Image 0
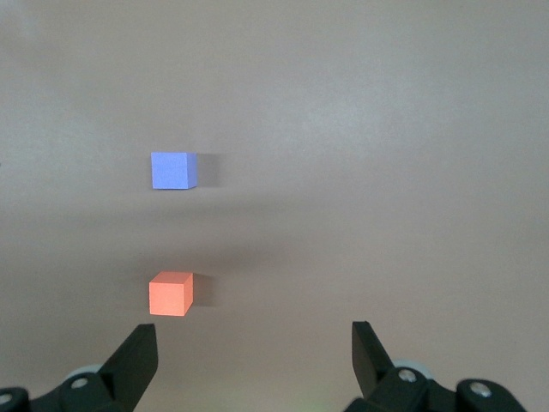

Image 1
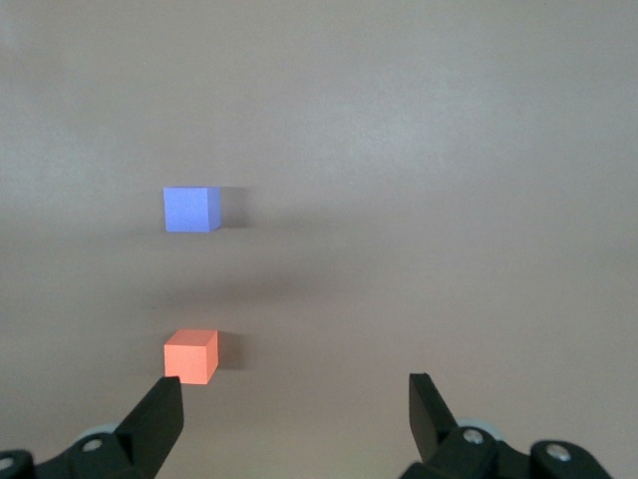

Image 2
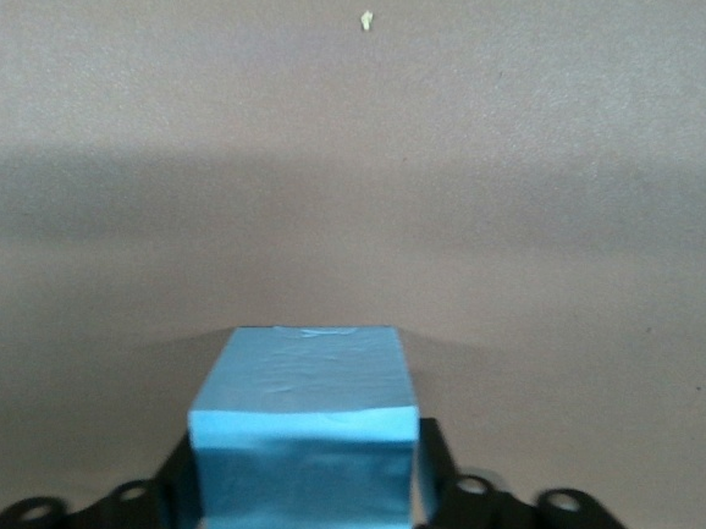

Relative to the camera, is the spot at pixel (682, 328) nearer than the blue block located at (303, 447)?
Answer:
No
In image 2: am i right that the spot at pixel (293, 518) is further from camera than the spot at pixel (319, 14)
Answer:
No
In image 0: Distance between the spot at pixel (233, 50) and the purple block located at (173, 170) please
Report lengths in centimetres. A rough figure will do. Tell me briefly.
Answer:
Looks like 23 cm.
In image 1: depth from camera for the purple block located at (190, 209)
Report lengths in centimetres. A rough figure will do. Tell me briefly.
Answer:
Roughly 52 cm from the viewpoint.
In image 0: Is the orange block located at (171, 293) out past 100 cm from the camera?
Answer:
No
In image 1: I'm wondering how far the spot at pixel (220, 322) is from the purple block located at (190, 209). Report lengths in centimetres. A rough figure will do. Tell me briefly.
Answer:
Somewhere around 20 cm.
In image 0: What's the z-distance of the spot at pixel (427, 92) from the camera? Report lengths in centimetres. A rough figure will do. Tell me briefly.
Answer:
Somewhere near 58 cm.
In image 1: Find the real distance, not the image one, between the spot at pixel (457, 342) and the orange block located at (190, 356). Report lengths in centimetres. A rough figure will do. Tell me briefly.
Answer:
Somewhere around 41 cm.
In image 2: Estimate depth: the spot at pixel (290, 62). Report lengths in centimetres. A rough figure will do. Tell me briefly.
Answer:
About 16 cm from the camera.
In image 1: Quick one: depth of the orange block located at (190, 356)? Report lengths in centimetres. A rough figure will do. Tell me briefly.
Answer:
Somewhere near 56 cm.
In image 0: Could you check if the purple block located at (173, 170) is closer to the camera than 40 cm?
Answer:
No
